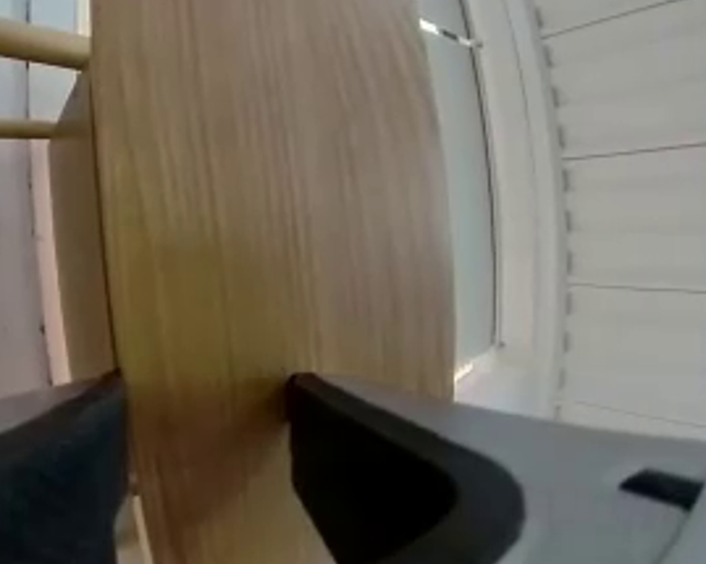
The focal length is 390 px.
the panel located at (250, 121) range from camera (mm): 103
estimated depth of the spot at pixel (145, 174) (mm): 88
more remote of the spot at pixel (242, 119) and the spot at pixel (418, 171): spot at pixel (418, 171)
depth reading for the spot at pixel (269, 337) (mm): 117
the spot at pixel (499, 38) camera depth (mm): 2141
camera-nearest of the spot at pixel (308, 460) and the spot at pixel (32, 337): spot at pixel (308, 460)
distance from the spot at pixel (269, 337) to the panel located at (250, 121) (mm): 63
